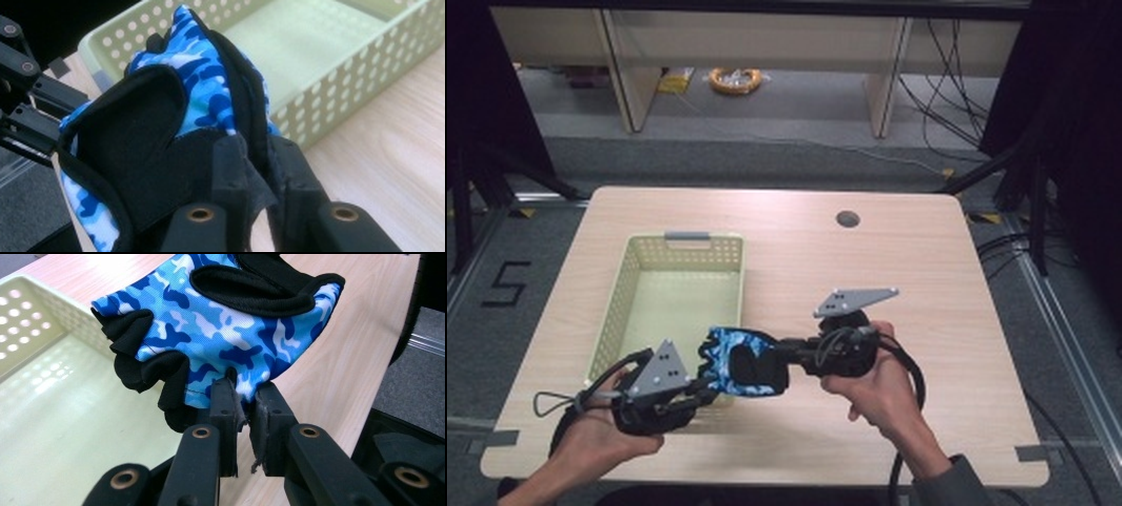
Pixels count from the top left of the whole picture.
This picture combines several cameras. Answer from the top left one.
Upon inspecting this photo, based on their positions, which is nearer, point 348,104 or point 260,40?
point 348,104

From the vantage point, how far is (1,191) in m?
1.259

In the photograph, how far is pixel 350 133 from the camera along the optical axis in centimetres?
27.0

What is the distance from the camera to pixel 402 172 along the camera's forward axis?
239mm

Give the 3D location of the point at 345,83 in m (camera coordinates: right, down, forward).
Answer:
(0.089, -0.030, 0.237)

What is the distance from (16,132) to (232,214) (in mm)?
136

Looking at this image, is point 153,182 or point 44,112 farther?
point 44,112

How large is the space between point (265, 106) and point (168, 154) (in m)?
0.034

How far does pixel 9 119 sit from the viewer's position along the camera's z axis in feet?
0.503

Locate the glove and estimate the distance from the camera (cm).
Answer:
[153, 133], 10.5 cm

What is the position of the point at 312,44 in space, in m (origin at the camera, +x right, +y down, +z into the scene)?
(0.096, -0.087, 0.349)

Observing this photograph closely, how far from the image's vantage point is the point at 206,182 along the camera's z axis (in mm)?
89

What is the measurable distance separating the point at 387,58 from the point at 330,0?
6.38 inches

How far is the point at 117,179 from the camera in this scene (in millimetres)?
98

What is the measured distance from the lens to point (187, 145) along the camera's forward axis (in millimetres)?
96

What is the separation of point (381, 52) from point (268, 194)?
0.198 m

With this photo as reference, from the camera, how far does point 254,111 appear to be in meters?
0.101

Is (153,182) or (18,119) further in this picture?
(18,119)
